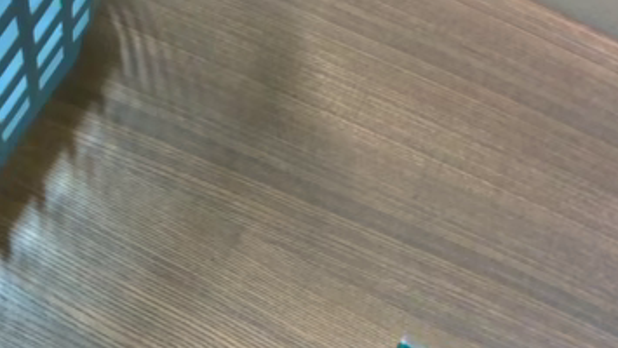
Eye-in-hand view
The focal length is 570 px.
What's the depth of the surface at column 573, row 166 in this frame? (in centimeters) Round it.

43 cm

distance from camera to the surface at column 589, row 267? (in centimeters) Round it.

40 cm

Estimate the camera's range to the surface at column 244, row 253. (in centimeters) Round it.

34 cm

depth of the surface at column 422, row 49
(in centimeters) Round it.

44 cm

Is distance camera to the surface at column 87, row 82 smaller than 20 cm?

No

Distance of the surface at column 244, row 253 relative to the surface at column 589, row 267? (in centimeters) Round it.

23 cm

